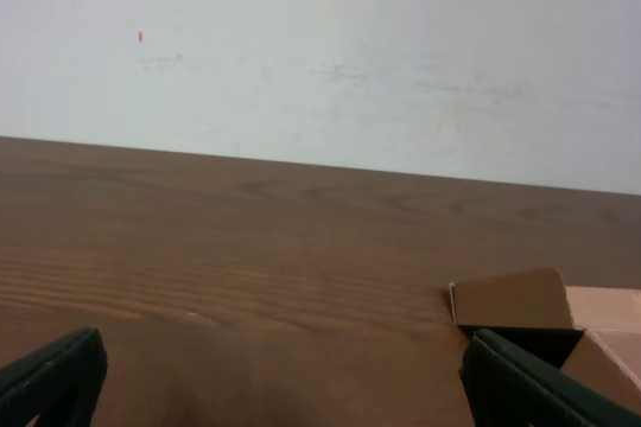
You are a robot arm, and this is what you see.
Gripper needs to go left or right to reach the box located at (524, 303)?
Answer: right
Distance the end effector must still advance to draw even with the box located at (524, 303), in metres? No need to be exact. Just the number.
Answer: 0.14
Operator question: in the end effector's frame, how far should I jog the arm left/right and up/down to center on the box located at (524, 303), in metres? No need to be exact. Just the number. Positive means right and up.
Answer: 0.17, -0.10
